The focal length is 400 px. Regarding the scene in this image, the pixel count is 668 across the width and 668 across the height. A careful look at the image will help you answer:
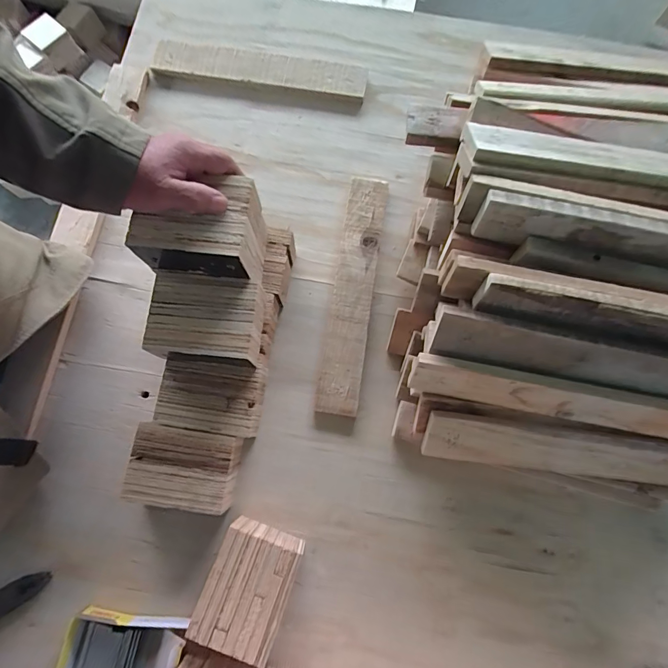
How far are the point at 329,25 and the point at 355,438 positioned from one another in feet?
2.543

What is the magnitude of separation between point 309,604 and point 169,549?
7.47 inches

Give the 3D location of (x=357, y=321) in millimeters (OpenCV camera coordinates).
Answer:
(34, -18, 577)

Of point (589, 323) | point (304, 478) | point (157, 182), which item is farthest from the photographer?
point (304, 478)

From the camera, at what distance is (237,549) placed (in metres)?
0.457

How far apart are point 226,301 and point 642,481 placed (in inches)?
21.96

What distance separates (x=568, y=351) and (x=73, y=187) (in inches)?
20.47

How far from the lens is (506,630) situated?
1.635 feet

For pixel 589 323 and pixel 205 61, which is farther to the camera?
pixel 205 61

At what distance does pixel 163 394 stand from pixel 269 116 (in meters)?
0.494

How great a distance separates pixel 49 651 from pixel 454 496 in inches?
20.84

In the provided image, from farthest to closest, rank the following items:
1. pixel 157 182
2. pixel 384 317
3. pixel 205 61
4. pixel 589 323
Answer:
pixel 205 61
pixel 384 317
pixel 589 323
pixel 157 182

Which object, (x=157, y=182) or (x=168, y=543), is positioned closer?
(x=157, y=182)

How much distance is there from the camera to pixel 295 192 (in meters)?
0.646

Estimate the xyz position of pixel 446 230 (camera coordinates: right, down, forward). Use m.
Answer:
(0.148, -0.136, 0.530)

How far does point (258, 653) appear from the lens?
43.7 cm

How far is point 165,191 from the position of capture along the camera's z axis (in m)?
0.379

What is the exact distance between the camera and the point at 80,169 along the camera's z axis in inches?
14.23

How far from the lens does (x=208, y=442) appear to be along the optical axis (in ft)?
1.586

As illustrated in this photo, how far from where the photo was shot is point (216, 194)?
0.406 m

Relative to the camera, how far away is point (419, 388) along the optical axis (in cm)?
48.1

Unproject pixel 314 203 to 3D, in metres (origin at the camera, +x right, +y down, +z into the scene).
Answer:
(-0.030, -0.208, 0.642)

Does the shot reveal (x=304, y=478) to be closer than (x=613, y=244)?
No
